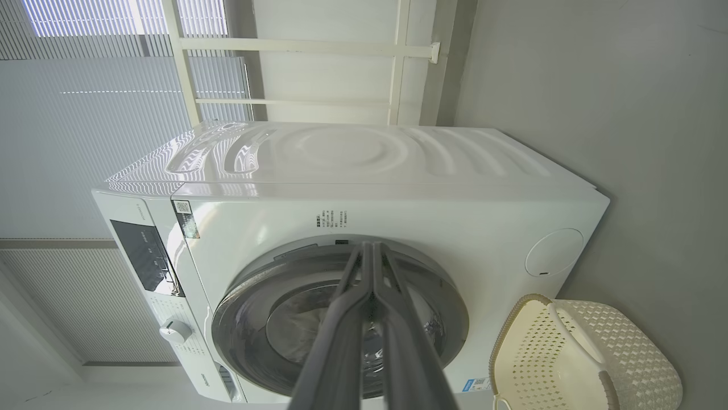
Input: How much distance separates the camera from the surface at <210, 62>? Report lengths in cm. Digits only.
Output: 100.8
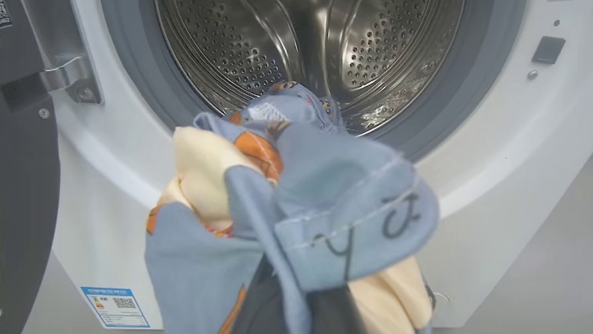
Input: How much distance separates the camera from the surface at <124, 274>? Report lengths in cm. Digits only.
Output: 38.9
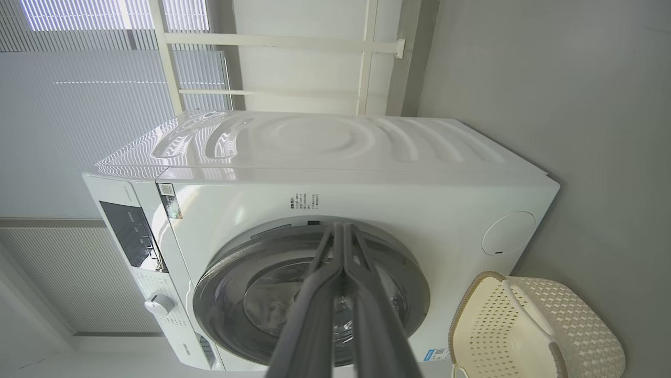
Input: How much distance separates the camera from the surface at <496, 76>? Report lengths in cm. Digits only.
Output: 61.1
